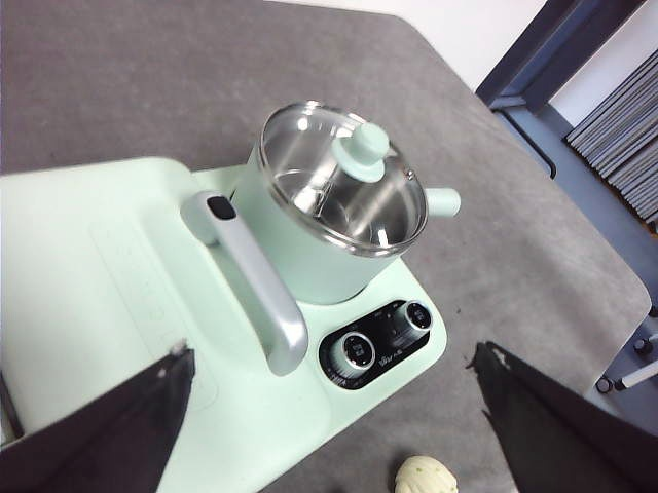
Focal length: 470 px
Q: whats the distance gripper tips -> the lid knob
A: 25.7 cm
